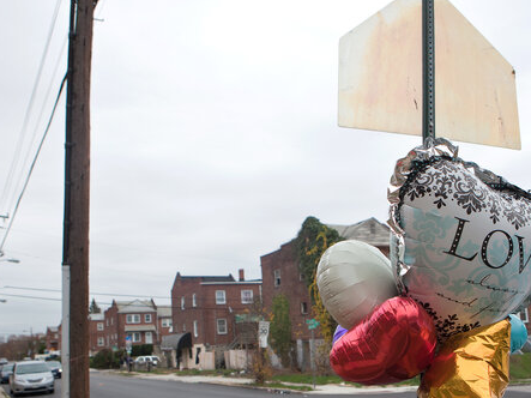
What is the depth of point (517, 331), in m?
2.771
